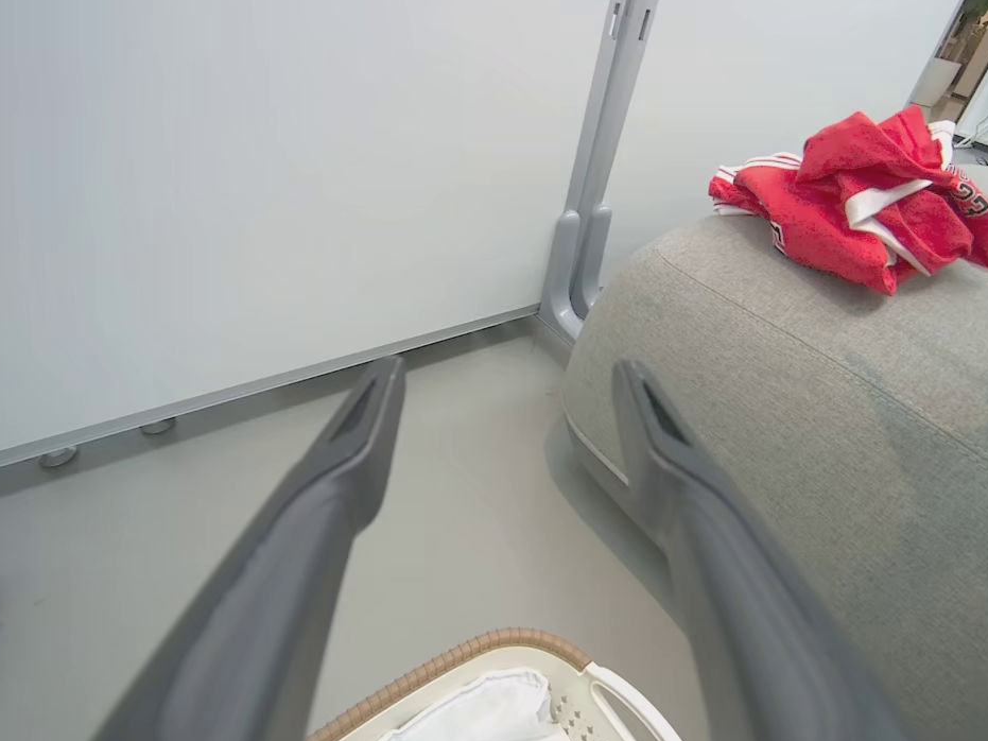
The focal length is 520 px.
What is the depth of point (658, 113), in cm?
74.5
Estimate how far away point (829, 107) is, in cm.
99.1
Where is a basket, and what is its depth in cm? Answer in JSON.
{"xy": [514, 648], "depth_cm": 35.7}
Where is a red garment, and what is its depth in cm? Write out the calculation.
Location: (877, 210)
Edges: (843, 121), (886, 294)
Size in the image = √((886 - 843)² + (294 - 121)²) = 178 px
Physical size ≈ 13.8 cm
Depth = focal length · physical size / size in the image = 520 · 13.8 / 178 = 40.3 cm
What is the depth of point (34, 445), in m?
0.500
